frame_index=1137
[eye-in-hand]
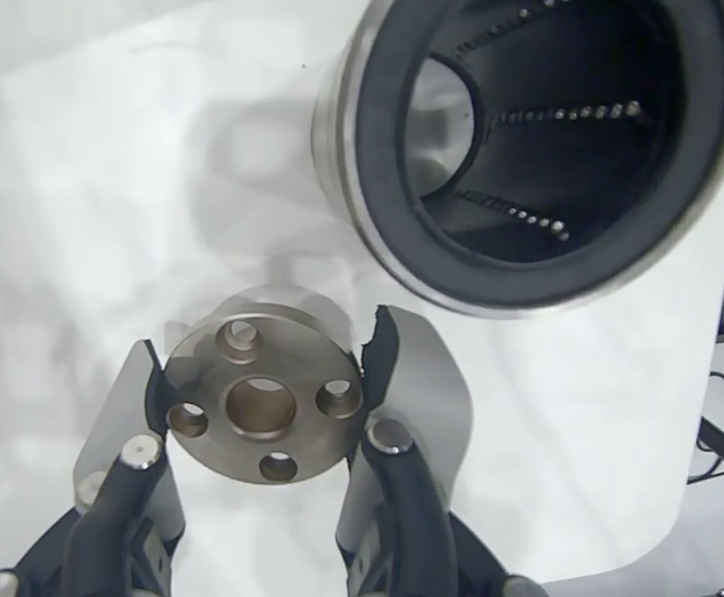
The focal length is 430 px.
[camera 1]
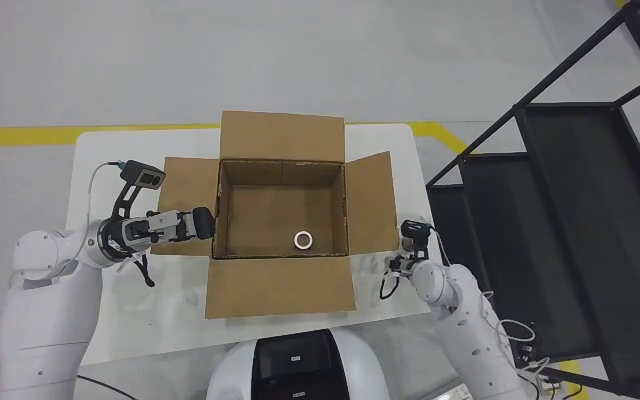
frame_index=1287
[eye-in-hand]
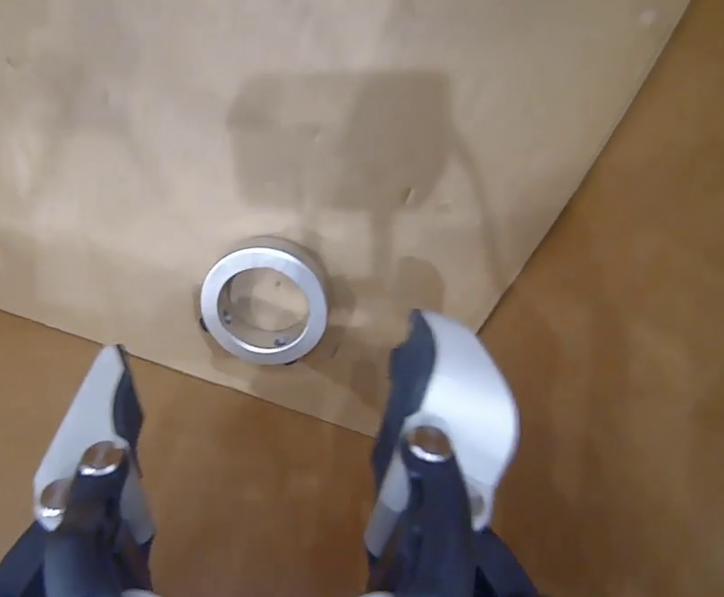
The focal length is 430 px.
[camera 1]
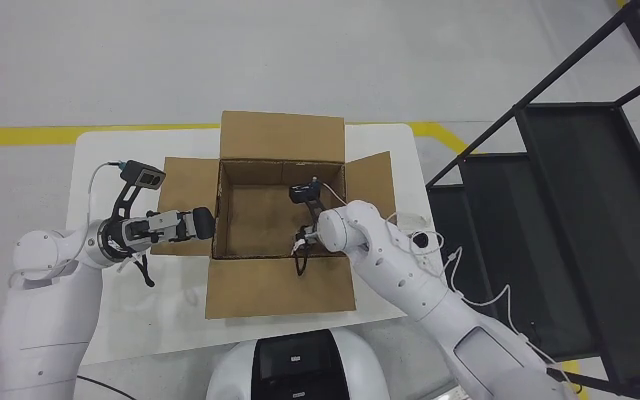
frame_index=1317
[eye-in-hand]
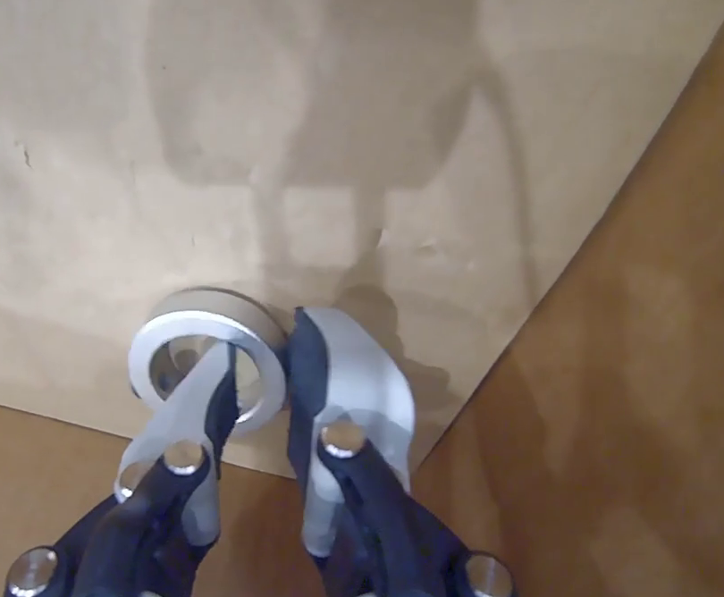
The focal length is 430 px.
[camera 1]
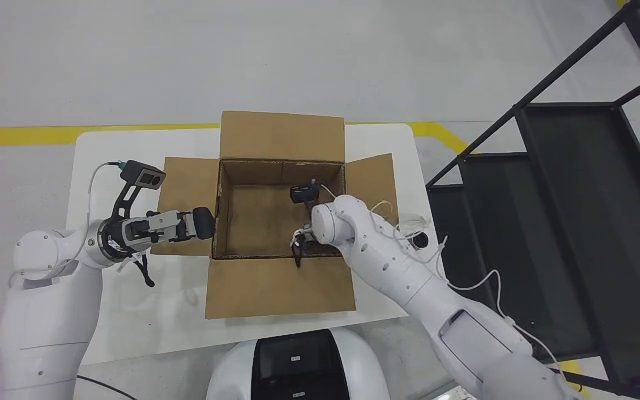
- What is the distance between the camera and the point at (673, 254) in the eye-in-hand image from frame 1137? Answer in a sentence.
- It's about 0.144 meters away.
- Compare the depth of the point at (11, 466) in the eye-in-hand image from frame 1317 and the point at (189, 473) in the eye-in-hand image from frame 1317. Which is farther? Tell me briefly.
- The point at (11, 466) in the eye-in-hand image from frame 1317.
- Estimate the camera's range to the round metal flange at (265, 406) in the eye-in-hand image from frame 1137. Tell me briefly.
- About 0.110 meters from the camera.
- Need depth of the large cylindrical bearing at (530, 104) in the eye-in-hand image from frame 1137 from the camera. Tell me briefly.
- 0.098 meters from the camera.
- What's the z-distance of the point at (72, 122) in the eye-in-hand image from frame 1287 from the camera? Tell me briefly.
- 0.142 meters from the camera.
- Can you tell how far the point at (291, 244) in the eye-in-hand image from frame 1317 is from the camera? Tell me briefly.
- Somewhere near 0.116 meters.
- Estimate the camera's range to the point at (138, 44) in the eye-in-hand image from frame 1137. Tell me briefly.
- Somewhere near 0.106 meters.
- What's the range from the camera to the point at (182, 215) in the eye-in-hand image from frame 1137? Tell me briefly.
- Maybe 0.121 meters.
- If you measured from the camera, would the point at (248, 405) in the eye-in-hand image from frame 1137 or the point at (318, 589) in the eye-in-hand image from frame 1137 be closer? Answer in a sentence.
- It's the point at (248, 405) in the eye-in-hand image from frame 1137.
